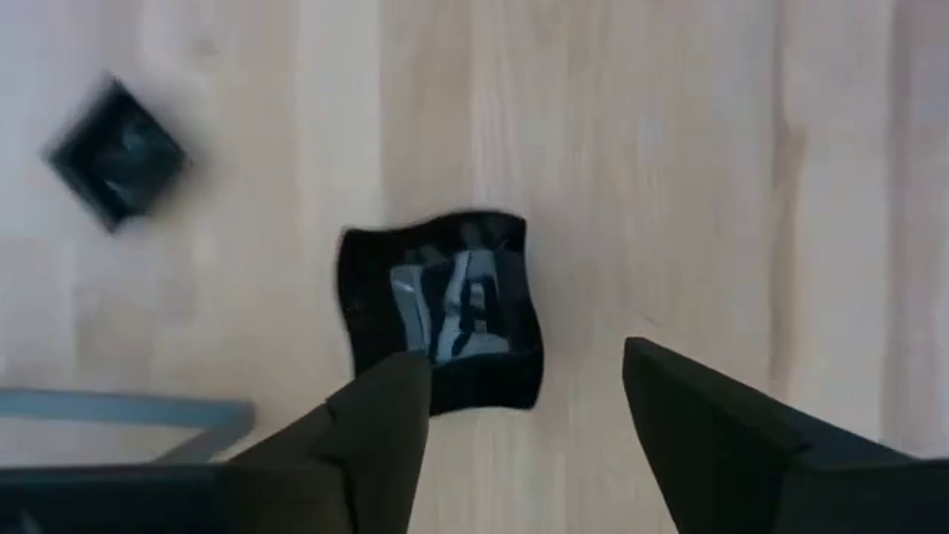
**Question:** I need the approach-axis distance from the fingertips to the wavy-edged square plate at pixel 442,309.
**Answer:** About 4 inches.

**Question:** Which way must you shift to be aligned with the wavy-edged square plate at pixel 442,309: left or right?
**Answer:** Left.

